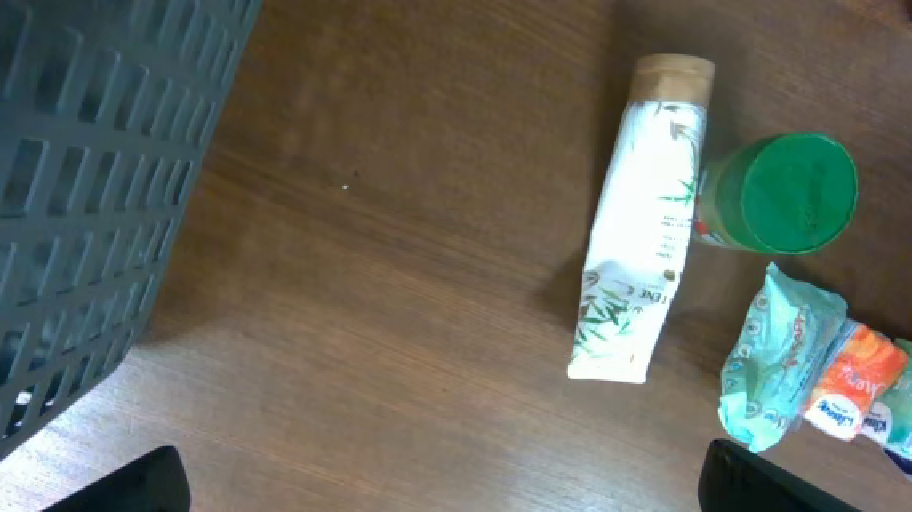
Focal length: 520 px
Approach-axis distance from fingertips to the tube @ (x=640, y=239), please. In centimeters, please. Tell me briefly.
The approach depth from the fingertips to the tube @ (x=640, y=239) is about 23 cm.
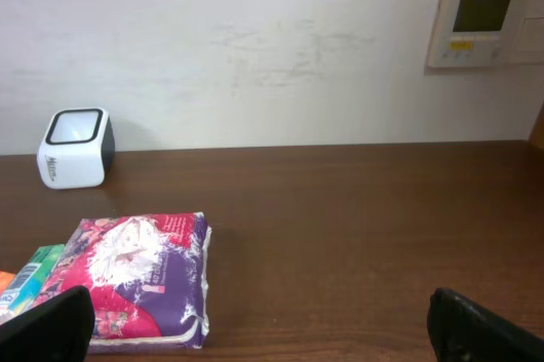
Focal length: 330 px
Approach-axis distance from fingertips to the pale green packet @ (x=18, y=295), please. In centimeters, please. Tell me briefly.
The approach depth from the fingertips to the pale green packet @ (x=18, y=295) is about 12 cm.
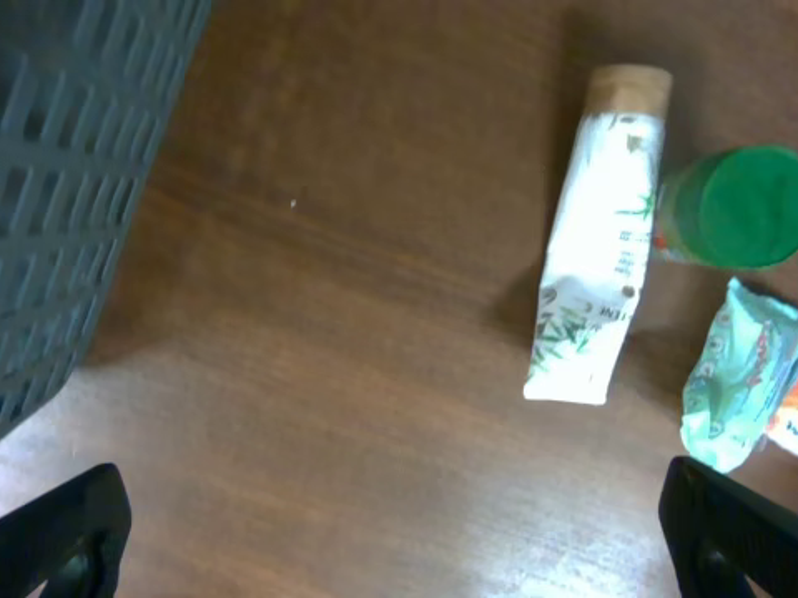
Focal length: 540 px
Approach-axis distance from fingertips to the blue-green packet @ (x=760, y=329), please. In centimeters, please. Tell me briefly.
The approach depth from the fingertips to the blue-green packet @ (x=760, y=329) is about 23 cm.
